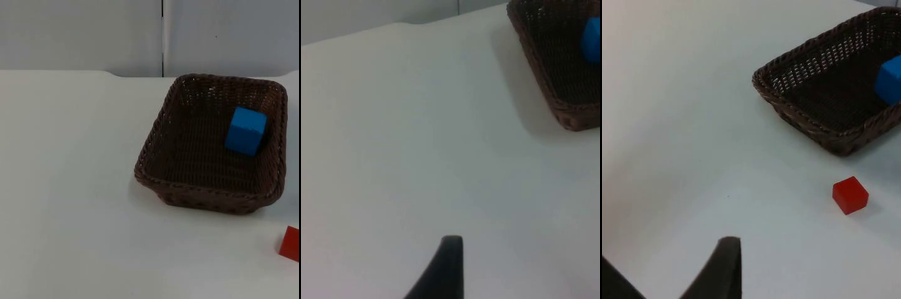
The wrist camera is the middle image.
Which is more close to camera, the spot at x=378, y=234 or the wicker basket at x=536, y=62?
spot at x=378, y=234
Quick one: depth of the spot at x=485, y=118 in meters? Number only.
0.559
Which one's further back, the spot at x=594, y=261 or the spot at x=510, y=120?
spot at x=510, y=120
